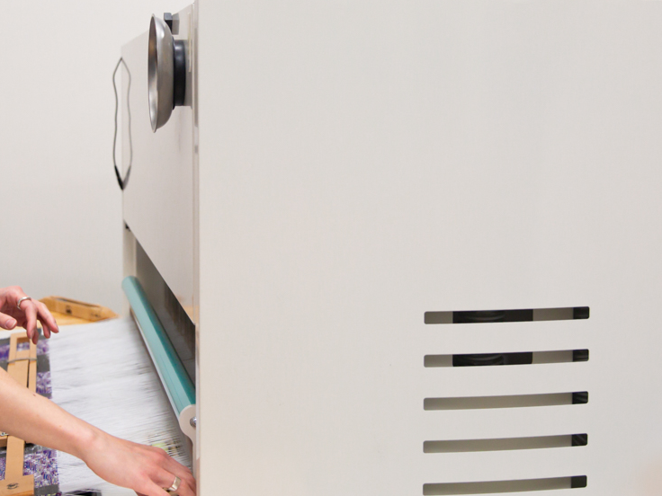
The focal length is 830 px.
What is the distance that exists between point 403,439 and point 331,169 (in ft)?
0.91

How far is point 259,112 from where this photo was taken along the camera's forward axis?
78 cm

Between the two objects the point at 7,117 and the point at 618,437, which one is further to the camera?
the point at 7,117

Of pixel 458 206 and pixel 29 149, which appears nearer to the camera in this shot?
pixel 458 206

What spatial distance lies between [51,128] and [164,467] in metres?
1.68

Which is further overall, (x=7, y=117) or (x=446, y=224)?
(x=7, y=117)

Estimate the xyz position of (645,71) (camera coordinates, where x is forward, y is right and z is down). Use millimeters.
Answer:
(838, 303, -172)

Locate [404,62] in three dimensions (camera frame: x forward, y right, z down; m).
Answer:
(0.79, 0.07, -0.17)

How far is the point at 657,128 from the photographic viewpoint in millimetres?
850

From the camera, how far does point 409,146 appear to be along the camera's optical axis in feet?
2.62

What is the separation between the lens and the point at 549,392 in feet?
2.80

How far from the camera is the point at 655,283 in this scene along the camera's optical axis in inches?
34.3

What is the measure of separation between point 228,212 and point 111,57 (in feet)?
5.56

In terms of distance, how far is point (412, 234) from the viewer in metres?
0.81

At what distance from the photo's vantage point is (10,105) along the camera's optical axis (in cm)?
228

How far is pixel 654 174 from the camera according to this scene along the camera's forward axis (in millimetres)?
854

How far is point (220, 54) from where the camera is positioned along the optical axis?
2.50 ft

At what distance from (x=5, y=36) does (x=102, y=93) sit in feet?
1.02

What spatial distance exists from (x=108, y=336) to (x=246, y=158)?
2.93 feet

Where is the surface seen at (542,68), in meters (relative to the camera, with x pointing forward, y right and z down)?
(0.81, 0.20, -0.17)

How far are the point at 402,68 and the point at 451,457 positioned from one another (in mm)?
386

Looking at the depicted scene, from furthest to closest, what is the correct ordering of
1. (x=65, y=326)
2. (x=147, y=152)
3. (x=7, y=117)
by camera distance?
(x=7, y=117)
(x=65, y=326)
(x=147, y=152)

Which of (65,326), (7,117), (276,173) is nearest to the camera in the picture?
(276,173)
